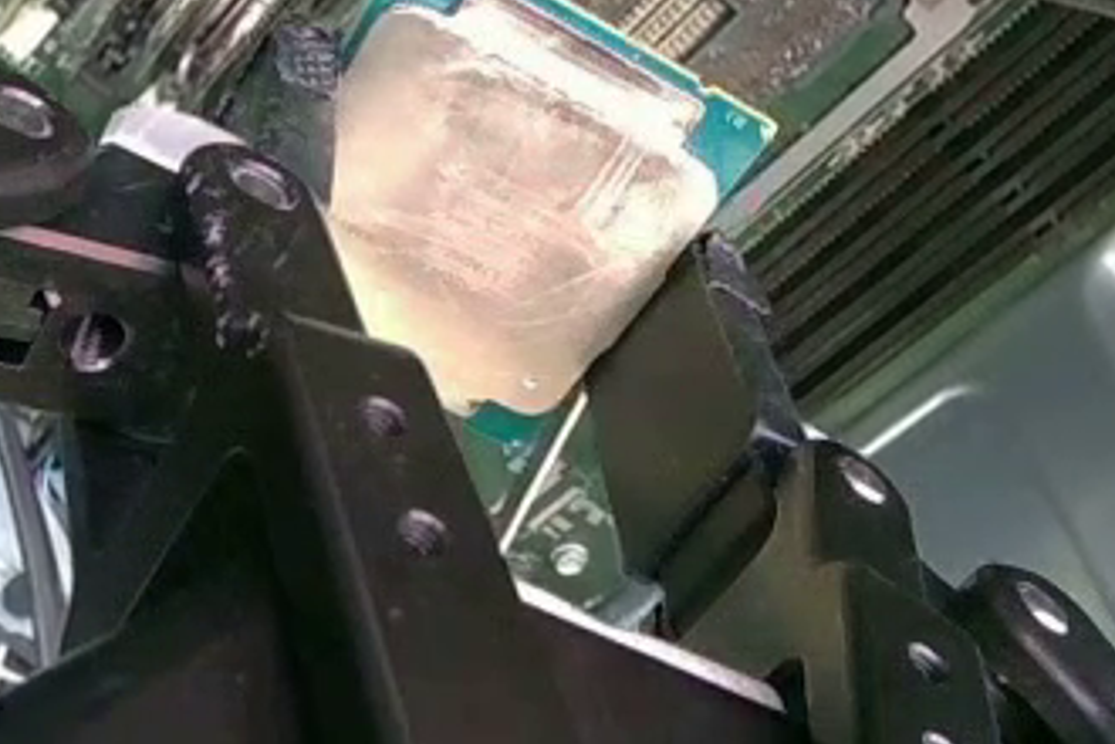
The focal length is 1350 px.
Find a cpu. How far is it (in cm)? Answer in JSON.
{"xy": [528, 157], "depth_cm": 14.1}
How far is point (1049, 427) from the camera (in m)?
0.231
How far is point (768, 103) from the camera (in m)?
0.225
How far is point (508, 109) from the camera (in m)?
0.138
